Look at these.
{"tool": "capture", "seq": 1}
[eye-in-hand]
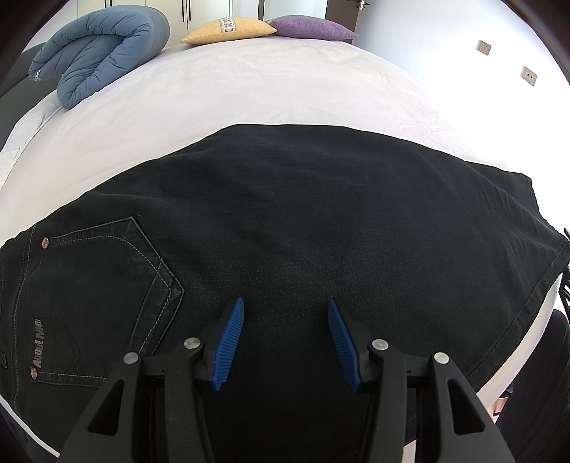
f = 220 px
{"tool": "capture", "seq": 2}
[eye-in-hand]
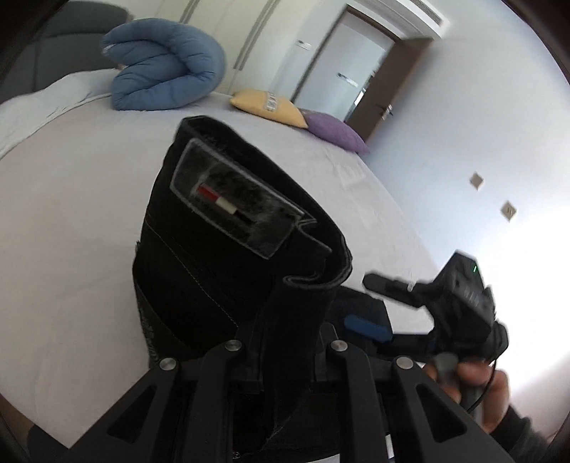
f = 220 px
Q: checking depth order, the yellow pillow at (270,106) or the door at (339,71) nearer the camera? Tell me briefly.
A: Going with the yellow pillow.
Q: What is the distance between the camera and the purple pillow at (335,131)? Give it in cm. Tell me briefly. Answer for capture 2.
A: Roughly 102.7 centimeters.
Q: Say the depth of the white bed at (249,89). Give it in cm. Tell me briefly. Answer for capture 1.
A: Roughly 26.5 centimeters from the viewpoint.
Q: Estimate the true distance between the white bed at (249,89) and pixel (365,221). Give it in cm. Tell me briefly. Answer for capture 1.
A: Around 27.4 centimeters.
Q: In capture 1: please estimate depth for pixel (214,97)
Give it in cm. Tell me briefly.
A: Approximately 25.3 centimeters.
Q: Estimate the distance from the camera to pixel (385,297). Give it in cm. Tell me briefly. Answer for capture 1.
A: Estimated at 11.6 centimeters.
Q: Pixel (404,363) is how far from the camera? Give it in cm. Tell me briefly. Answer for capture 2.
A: Depth: 6.3 centimeters.
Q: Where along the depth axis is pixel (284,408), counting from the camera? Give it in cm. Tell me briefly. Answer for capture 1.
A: Maybe 8.8 centimeters.
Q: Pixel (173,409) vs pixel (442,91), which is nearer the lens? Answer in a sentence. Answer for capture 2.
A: Pixel (173,409) is closer.
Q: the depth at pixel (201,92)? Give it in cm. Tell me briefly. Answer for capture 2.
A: Roughly 64.9 centimeters from the viewpoint.
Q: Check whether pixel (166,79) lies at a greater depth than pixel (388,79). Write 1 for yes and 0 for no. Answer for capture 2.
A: 0
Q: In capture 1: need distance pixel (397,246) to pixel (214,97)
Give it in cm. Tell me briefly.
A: 30.5 centimeters
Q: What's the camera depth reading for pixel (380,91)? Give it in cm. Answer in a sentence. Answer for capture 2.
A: Its depth is about 173.3 centimeters.
